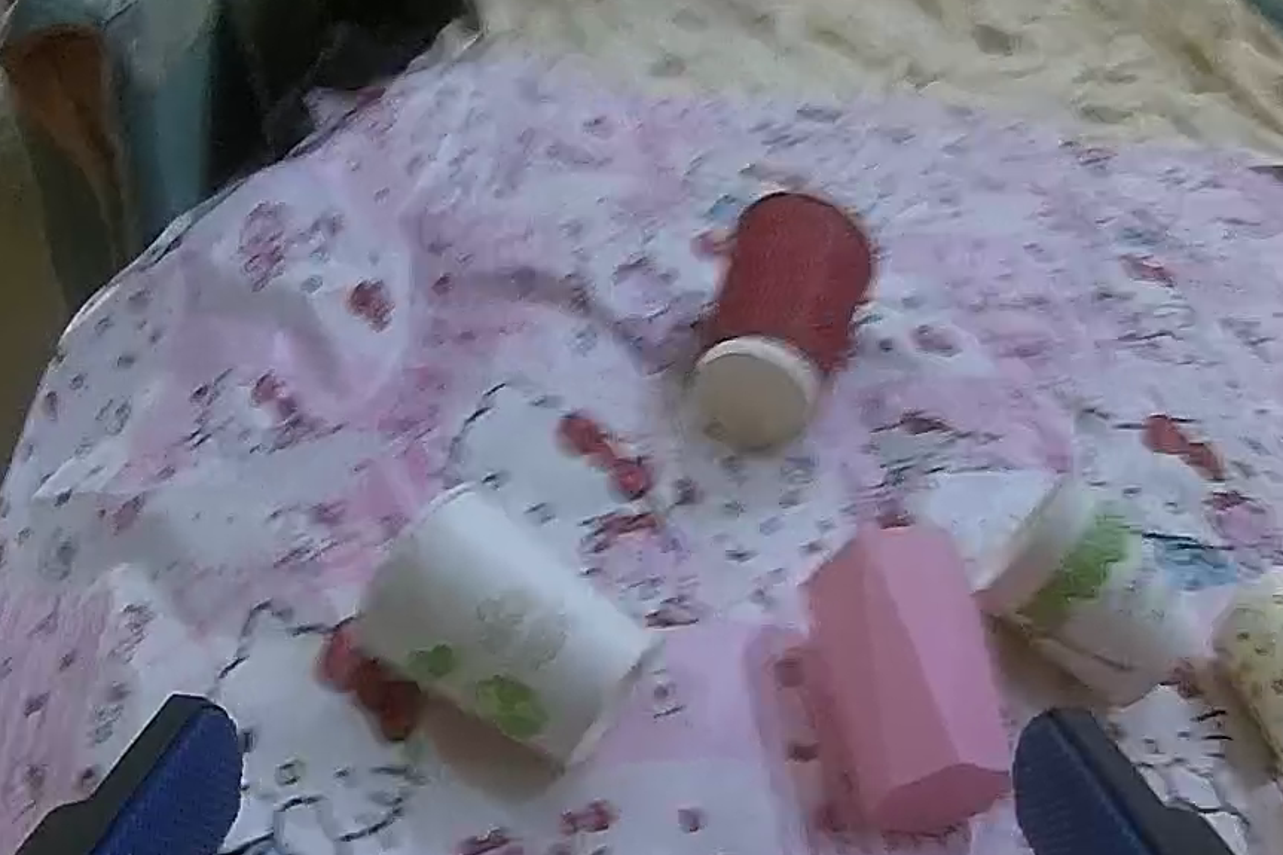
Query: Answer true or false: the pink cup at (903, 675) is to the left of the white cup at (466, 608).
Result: false
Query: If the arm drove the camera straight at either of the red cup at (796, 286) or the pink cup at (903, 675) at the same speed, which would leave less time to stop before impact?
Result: the pink cup
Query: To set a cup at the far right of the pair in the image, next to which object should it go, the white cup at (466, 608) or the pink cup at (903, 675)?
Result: the pink cup
